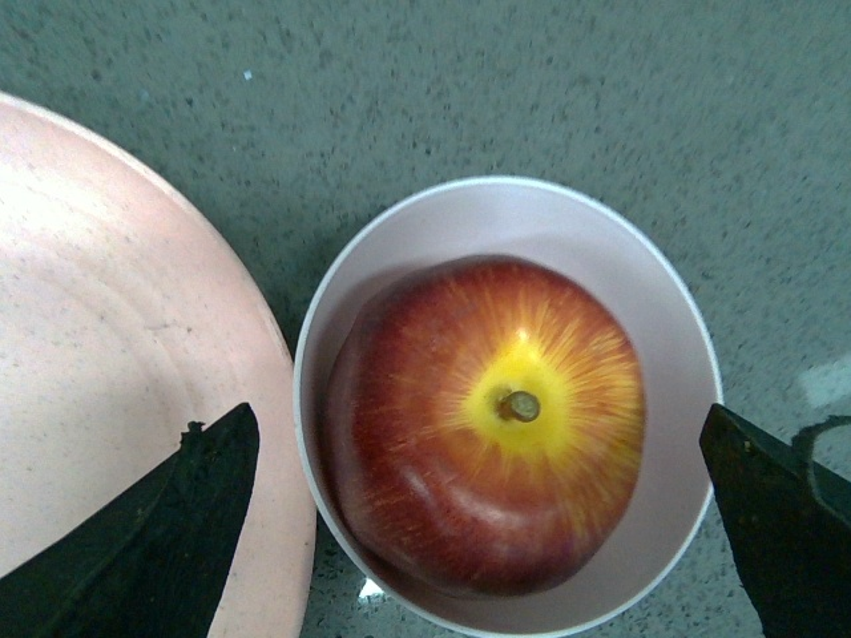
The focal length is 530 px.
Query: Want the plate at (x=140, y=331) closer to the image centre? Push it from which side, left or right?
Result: Left
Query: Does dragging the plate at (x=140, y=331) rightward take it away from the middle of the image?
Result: No
